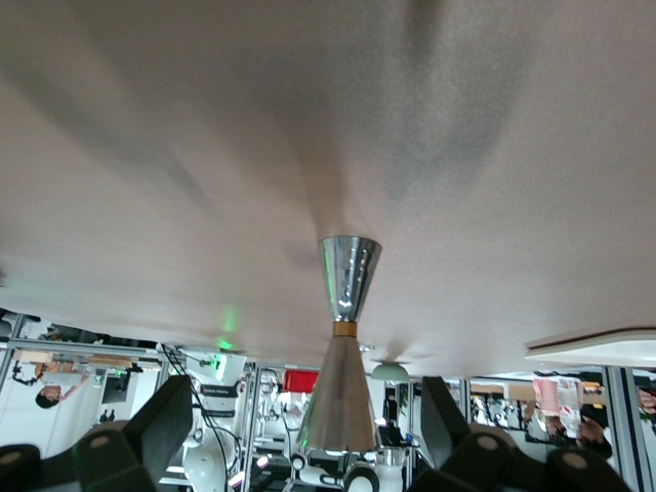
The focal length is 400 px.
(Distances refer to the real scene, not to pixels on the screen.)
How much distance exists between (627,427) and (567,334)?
0.429 m

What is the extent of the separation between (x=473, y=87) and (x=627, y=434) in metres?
0.920

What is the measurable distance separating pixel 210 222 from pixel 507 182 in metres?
0.159

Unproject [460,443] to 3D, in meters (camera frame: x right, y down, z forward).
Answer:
(0.036, 0.053, 0.109)

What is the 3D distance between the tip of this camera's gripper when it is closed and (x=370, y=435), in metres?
0.063

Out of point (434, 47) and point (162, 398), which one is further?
point (162, 398)

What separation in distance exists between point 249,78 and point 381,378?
1.310 metres

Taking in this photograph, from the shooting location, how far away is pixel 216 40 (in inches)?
4.10

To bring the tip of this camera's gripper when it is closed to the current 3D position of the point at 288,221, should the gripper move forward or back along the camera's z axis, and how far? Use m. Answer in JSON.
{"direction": "forward", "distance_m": 0.056}

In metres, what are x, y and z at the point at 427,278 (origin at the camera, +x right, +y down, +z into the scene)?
(0.074, 0.021, 0.305)

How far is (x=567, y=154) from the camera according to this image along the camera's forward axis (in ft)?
0.459

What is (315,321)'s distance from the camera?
55.2 centimetres

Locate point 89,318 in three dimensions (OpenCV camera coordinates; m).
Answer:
(-0.444, 0.125, 0.724)

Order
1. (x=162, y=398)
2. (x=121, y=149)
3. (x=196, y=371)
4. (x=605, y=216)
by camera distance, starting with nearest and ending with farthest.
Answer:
1. (x=162, y=398)
2. (x=121, y=149)
3. (x=605, y=216)
4. (x=196, y=371)

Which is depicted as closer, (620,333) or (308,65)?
(308,65)

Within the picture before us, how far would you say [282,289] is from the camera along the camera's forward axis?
1.237ft

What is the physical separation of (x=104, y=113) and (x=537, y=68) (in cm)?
13.8

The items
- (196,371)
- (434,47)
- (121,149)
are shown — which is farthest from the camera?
(196,371)

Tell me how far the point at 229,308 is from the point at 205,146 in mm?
374

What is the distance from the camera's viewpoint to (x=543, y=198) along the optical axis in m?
0.172

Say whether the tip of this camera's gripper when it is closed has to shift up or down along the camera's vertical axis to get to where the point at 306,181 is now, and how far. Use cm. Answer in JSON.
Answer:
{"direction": "up", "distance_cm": 9.2}

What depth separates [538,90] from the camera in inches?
4.42

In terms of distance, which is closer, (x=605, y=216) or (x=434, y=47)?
(x=434, y=47)

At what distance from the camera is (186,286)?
1.310 ft

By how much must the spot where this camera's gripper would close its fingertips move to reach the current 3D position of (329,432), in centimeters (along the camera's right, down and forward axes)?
(0.9, 3.1, 4.0)

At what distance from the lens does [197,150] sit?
0.514 ft

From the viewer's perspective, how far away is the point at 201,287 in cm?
39.9
